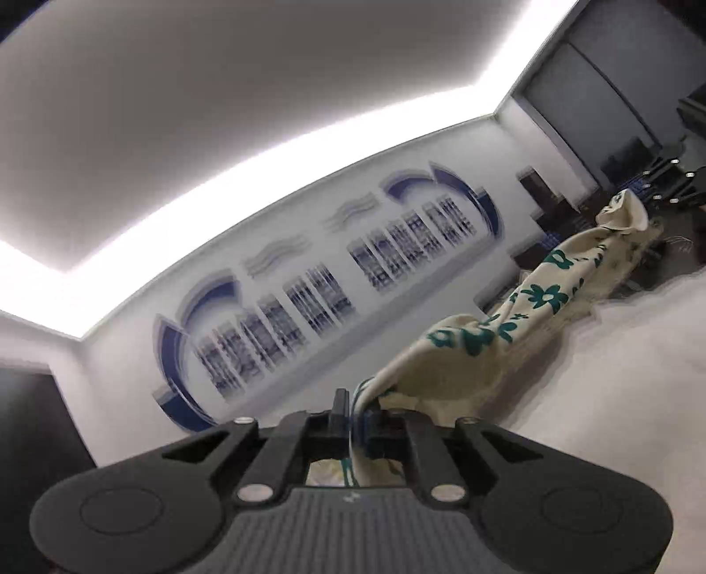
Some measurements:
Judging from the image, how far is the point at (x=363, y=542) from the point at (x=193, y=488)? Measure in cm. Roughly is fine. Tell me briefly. A straight line from the point at (x=363, y=542) to the point at (x=193, y=488) would be 4cm long.
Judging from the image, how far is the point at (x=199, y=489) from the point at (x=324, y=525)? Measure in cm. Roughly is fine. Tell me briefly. A straight line from the point at (x=199, y=489) to the point at (x=324, y=525) would be 3cm long.
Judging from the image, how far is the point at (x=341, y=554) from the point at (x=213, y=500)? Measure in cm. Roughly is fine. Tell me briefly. A straight line from the point at (x=341, y=554) to the point at (x=213, y=500) would be 3cm long.
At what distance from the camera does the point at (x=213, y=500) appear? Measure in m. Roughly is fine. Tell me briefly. The distance between the lens and the point at (x=213, y=500) is 0.06m.
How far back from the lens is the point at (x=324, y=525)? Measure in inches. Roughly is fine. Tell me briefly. The camera sees the point at (x=324, y=525) at a depth of 2in.
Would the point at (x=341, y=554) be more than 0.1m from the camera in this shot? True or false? False.
